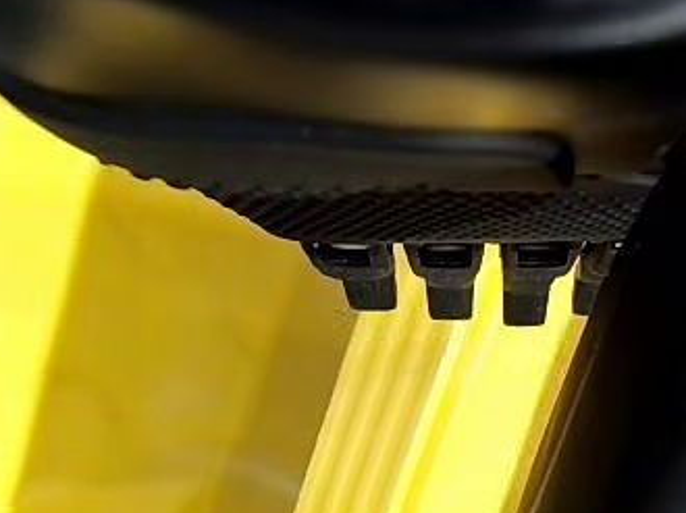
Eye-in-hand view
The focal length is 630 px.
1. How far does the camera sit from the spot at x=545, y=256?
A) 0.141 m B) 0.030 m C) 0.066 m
A)
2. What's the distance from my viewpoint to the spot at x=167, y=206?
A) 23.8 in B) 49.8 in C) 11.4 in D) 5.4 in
A)
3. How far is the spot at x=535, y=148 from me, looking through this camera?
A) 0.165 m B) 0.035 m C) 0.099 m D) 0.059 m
D)
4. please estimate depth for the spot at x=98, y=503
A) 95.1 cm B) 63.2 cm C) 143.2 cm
B)
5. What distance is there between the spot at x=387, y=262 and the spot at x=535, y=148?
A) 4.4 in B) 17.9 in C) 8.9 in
A)
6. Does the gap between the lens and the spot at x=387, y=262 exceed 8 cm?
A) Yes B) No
A)
